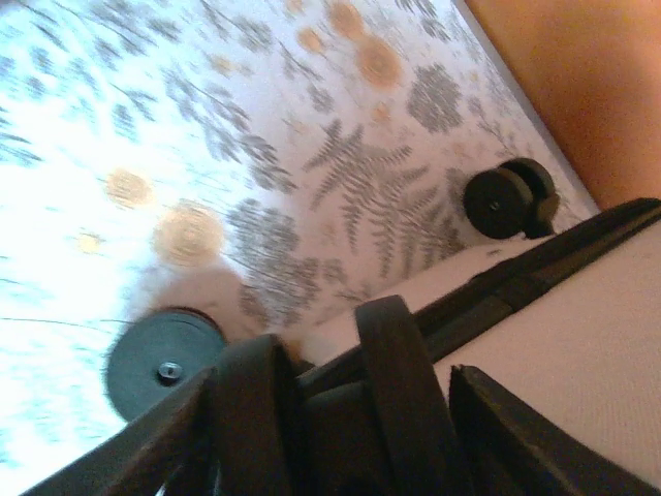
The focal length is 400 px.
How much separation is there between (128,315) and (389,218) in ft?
0.613

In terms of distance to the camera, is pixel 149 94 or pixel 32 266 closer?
pixel 32 266

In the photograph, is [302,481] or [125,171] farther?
[125,171]

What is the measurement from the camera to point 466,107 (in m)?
0.351

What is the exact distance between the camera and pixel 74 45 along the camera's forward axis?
0.724 feet

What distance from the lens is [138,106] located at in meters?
0.233

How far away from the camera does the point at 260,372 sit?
7.8cm

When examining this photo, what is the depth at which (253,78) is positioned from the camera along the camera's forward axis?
0.872 ft

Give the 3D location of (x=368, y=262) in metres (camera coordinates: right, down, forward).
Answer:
(0.027, 0.012, 0.293)

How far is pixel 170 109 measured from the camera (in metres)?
0.241

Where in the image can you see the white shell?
(589, 342)

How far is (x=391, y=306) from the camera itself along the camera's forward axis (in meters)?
0.085

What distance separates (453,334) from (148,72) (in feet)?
0.731

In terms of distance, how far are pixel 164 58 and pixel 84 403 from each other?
0.201 meters

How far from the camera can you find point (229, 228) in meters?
0.251

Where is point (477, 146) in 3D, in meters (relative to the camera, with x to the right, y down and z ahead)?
(0.129, -0.089, 0.353)

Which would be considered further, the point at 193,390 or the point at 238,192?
the point at 238,192

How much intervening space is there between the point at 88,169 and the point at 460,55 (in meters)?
0.308
